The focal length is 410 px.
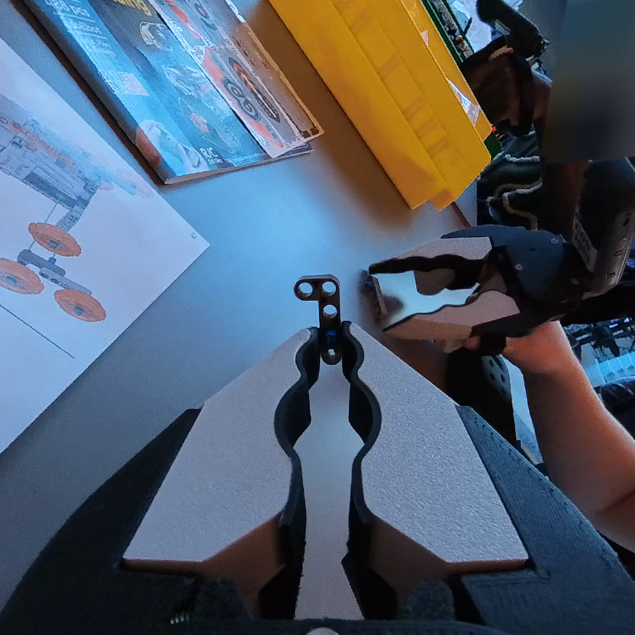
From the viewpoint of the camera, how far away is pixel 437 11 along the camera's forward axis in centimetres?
134.0

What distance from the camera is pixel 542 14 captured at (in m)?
4.649

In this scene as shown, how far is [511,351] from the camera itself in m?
0.357

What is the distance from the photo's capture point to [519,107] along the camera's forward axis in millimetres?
704

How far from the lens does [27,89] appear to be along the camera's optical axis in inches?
7.54

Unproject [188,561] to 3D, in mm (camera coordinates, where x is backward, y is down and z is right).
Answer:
(-61, 39, -20)

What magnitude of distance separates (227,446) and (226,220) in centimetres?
18.5

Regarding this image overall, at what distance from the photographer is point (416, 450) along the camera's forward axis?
80mm

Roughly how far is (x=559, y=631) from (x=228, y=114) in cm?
31.8

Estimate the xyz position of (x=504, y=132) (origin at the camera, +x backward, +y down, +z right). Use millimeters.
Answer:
(-827, -343, 362)

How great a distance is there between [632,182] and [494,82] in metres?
0.521

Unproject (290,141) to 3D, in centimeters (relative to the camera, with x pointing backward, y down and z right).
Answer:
(-35.1, -13.5, -1.9)

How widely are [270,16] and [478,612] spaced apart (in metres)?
0.524

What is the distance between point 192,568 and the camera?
60mm

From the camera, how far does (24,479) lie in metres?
0.119

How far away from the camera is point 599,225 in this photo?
27.6cm
